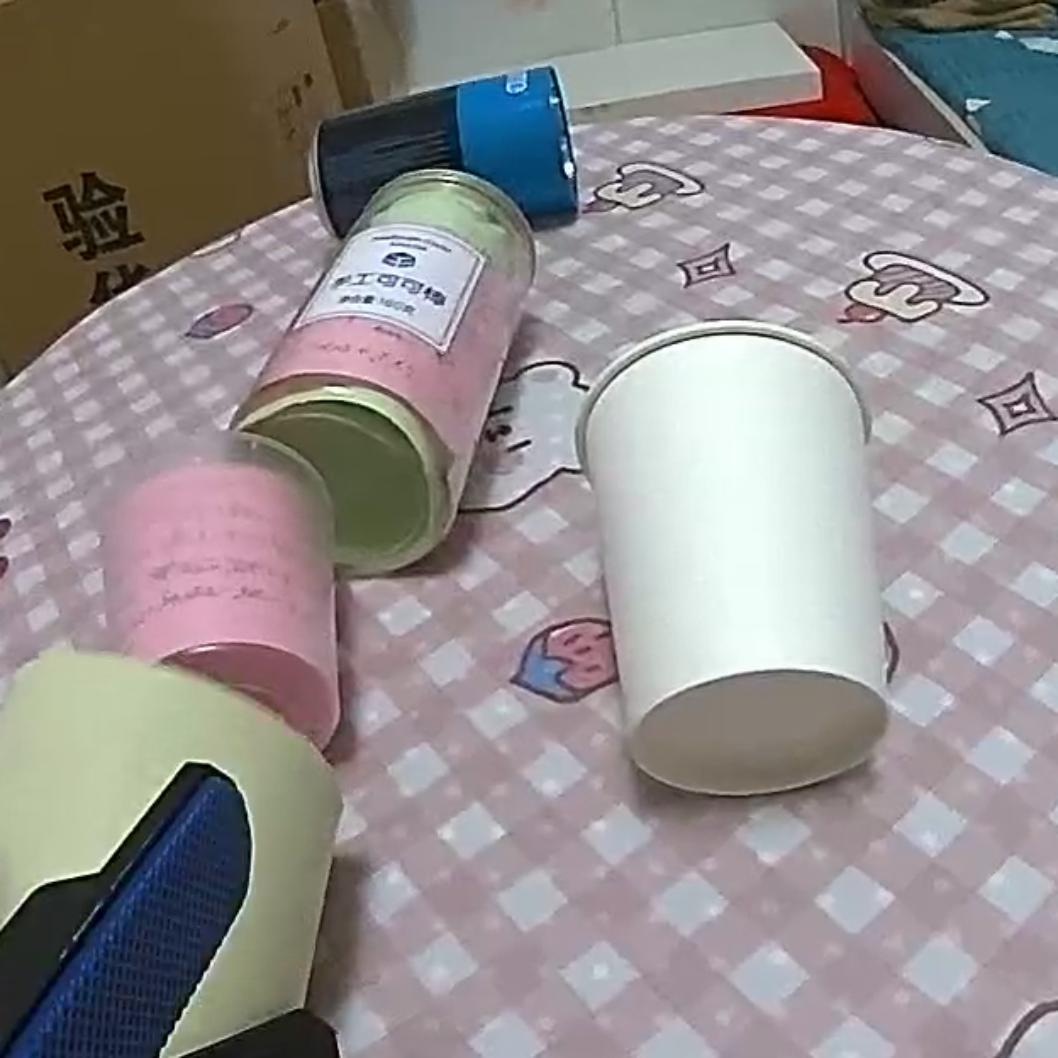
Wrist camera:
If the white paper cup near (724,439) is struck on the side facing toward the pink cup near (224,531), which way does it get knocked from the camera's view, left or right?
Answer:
Right.
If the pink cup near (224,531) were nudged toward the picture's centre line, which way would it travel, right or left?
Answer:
Right.
